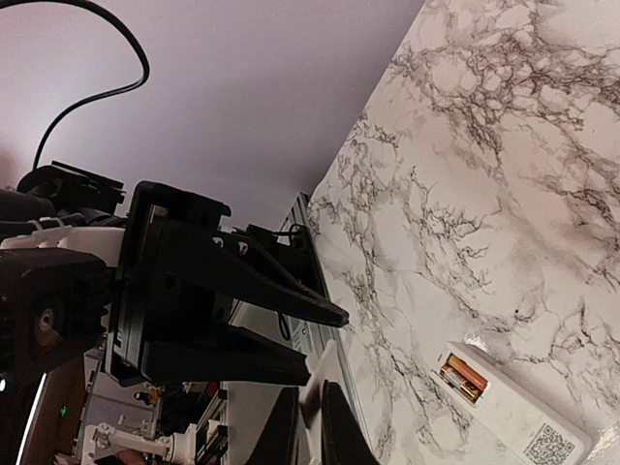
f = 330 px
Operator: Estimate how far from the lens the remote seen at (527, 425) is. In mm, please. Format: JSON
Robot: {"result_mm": 155}
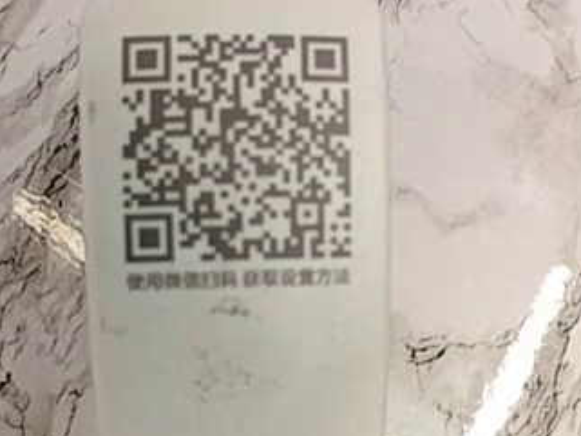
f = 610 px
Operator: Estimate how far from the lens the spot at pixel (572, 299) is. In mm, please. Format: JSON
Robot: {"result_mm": 190}
